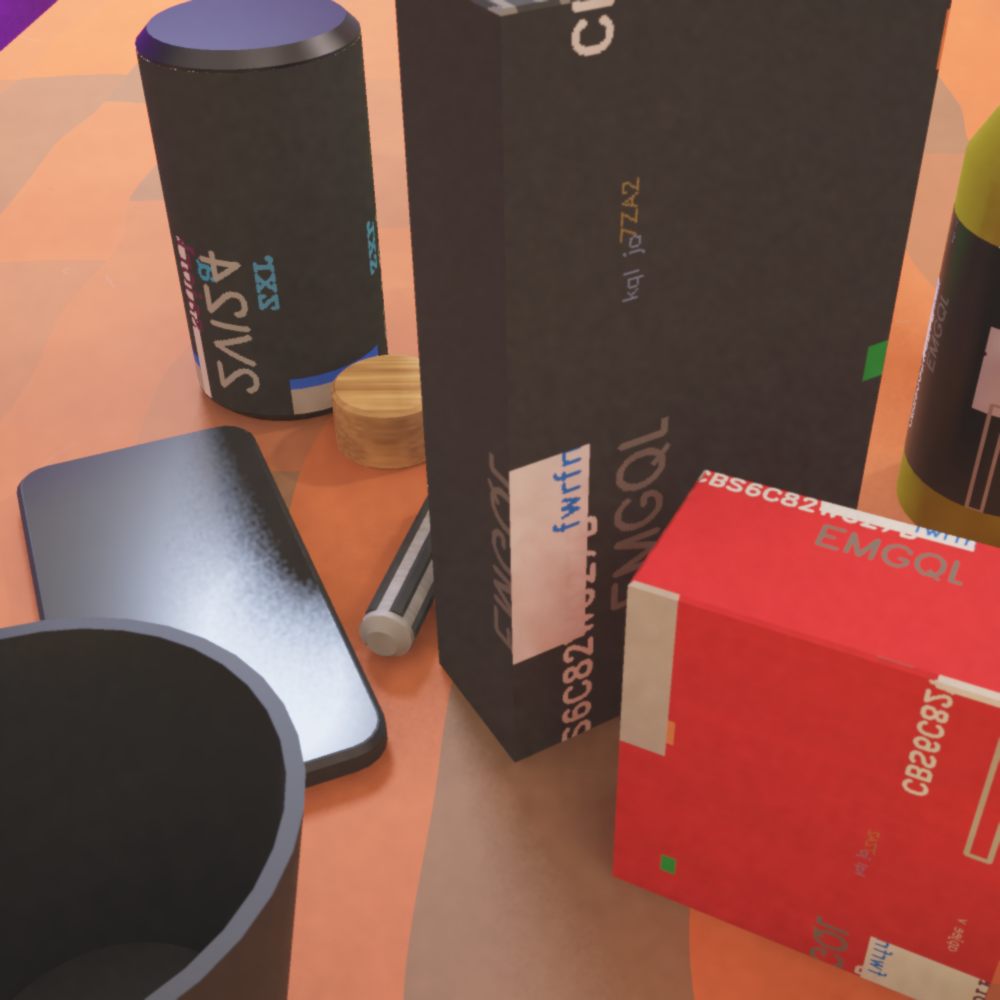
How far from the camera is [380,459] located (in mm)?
396

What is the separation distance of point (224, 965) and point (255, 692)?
5.0 cm

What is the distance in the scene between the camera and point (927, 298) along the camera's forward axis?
1.584ft

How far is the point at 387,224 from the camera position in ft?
1.79

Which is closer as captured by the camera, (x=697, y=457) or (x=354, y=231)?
(x=697, y=457)

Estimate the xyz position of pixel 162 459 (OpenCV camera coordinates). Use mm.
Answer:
(-104, -12, 392)

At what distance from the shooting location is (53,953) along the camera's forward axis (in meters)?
0.26

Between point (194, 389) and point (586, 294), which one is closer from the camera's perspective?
point (586, 294)

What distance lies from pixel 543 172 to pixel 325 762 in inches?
5.81

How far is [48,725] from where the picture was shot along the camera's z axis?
23.5 cm

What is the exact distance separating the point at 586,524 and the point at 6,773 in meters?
0.12

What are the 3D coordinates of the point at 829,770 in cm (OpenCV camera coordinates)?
(5.9, 4.8, 22.7)

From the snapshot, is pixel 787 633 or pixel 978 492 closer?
pixel 787 633

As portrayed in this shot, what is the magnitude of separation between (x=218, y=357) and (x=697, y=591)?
0.769 feet

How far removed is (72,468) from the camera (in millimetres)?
389

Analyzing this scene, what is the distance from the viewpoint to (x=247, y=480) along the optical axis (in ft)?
1.25

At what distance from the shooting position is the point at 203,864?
9.69 inches
